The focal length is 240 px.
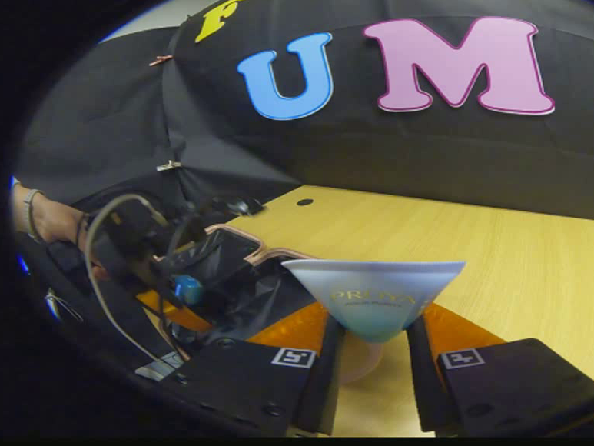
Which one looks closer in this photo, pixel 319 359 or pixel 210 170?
pixel 319 359

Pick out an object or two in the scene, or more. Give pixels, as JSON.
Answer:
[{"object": "tube", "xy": [372, 294]}]

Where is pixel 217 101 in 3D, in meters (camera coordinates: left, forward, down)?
(0.309, 0.618, -0.430)

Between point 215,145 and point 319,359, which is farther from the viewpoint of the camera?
point 215,145

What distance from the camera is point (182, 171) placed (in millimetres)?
746

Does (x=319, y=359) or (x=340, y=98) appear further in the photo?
(x=340, y=98)

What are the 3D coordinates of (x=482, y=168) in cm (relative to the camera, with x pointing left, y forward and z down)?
(-40.6, 38.5, -14.5)

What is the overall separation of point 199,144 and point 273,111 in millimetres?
293

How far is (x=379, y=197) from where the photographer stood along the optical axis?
2.144ft

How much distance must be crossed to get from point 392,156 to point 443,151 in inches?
5.34

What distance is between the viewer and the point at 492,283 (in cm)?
26.8

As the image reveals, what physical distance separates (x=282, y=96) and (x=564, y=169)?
2.520 ft

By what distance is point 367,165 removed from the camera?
597 mm

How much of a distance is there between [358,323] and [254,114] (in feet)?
2.31

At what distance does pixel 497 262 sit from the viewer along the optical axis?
0.30m

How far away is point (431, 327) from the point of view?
0.09 meters

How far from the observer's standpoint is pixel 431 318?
9.9 centimetres

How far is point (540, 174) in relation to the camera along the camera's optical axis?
0.28 metres
